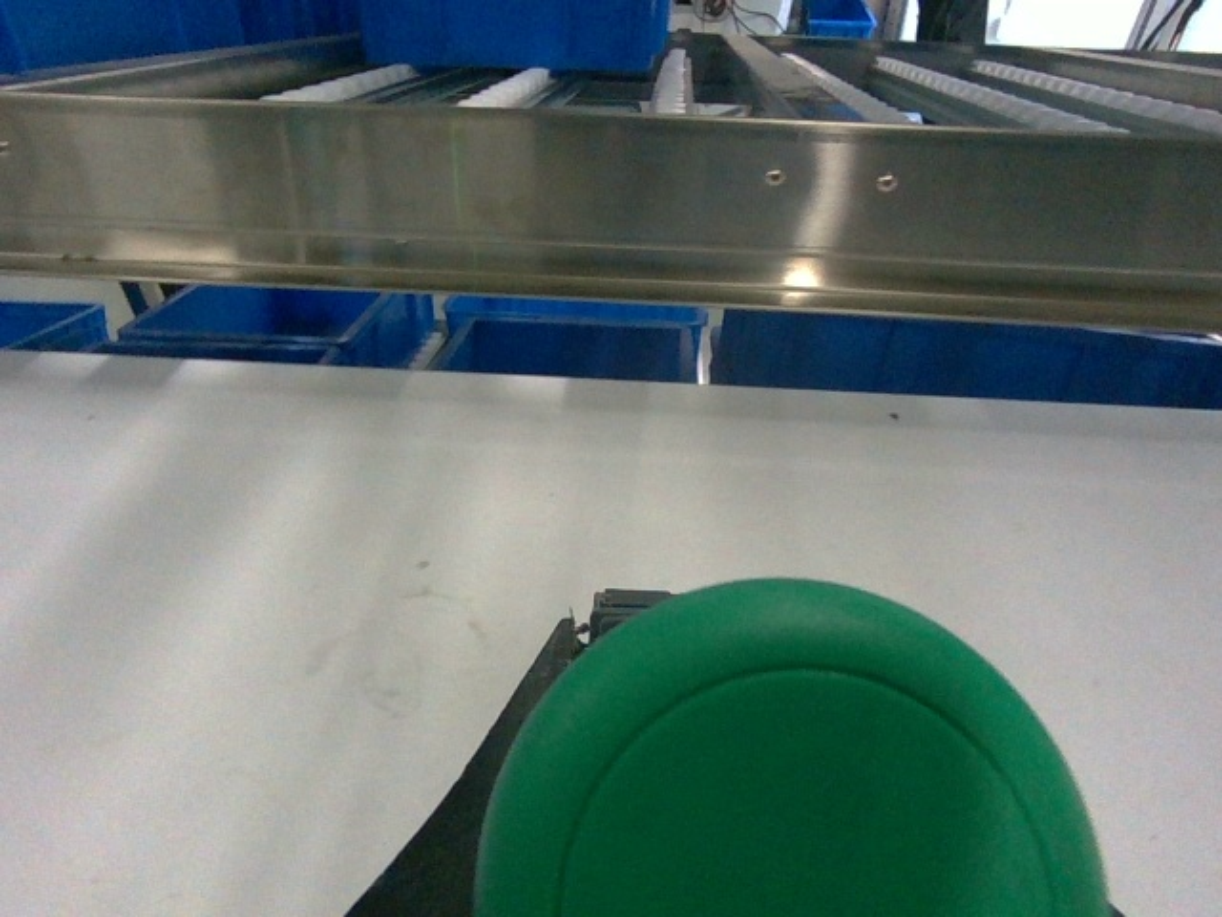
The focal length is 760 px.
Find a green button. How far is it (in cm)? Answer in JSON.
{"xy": [793, 767], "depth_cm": 6.4}
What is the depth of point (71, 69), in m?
0.485
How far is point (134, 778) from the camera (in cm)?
30.0
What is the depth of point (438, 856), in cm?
7.2
